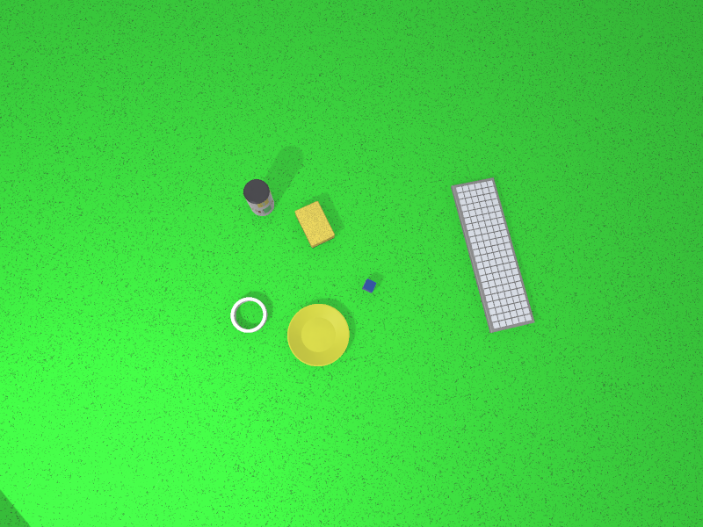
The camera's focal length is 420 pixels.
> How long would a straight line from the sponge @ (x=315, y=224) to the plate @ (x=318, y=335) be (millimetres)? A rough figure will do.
301 mm
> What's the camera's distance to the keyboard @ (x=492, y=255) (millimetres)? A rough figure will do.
1195 mm
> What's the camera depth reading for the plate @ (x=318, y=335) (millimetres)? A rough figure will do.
1136 mm
